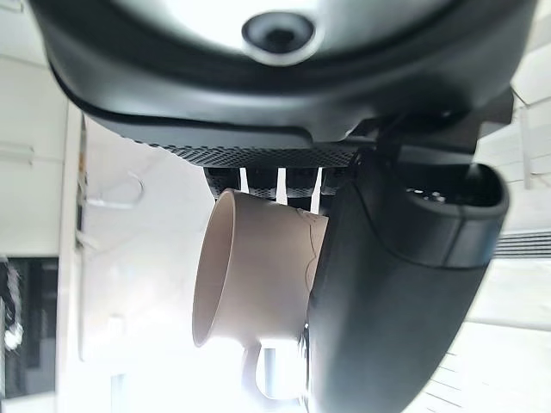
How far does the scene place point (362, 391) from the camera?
8.1 centimetres

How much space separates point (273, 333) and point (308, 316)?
0.065 ft

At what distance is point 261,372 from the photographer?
10.5 centimetres

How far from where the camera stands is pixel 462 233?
0.05 meters

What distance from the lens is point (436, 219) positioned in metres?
0.05

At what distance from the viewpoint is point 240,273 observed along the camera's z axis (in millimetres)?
94

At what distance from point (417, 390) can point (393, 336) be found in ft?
0.08

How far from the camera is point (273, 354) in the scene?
10.7 centimetres

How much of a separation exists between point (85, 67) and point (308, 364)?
0.330ft

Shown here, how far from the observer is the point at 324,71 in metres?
0.05

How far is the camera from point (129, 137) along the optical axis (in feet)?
0.20

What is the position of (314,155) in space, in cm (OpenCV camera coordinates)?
(0.9, -2.2, 9.1)

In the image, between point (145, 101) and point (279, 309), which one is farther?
point (279, 309)

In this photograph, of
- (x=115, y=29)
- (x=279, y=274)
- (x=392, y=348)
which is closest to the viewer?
(x=115, y=29)

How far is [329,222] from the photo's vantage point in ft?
0.25

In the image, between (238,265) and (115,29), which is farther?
(238,265)

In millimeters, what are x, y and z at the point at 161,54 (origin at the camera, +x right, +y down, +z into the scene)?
(-23, -30, 48)

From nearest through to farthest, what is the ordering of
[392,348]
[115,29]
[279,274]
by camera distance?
1. [115,29]
2. [392,348]
3. [279,274]

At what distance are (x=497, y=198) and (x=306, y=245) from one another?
2.41 inches

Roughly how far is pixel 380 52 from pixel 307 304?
3.11 inches

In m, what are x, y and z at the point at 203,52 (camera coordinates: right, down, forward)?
(-0.016, -0.031, 0.048)

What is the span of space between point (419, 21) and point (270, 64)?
2.8 cm
